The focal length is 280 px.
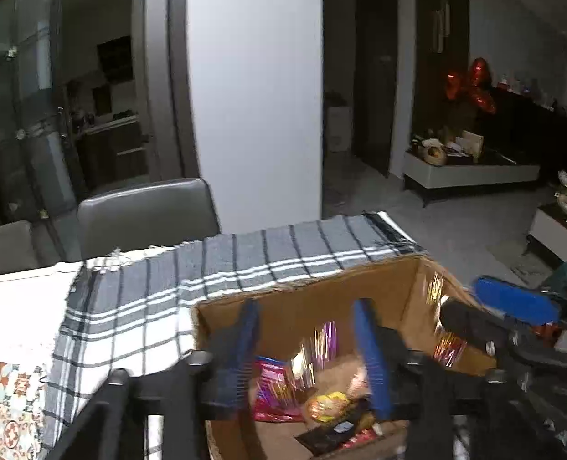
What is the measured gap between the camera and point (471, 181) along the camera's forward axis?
2095mm

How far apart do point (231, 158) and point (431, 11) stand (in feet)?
6.925

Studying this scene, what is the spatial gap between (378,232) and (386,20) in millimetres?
2637

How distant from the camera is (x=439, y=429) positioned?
0.048 meters

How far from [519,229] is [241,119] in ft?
7.737

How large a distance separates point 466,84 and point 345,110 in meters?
1.568

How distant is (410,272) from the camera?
272 mm

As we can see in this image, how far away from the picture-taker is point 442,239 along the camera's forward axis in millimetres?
1761

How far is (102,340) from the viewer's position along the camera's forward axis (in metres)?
0.354

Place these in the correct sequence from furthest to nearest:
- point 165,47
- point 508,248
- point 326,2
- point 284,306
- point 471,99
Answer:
point 326,2 → point 471,99 → point 508,248 → point 165,47 → point 284,306

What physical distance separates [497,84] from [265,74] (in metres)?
2.474

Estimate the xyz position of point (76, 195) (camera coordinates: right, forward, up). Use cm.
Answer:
(-116.2, 124.7, 19.7)

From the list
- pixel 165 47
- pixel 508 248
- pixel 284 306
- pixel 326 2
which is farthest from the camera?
pixel 326 2

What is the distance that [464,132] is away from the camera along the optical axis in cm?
206.7

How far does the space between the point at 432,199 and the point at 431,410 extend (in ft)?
8.510

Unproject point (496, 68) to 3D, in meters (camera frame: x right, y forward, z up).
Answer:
(2.130, 1.882, 1.691)

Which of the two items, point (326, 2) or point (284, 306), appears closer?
point (284, 306)

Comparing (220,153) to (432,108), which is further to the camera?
(432,108)

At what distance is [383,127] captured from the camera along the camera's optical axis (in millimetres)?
2618

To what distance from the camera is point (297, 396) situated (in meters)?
0.273

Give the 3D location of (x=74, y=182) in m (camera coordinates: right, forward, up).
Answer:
(-1.156, 1.208, 0.260)

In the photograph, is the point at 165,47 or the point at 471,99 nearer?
the point at 165,47

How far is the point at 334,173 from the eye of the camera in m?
2.818
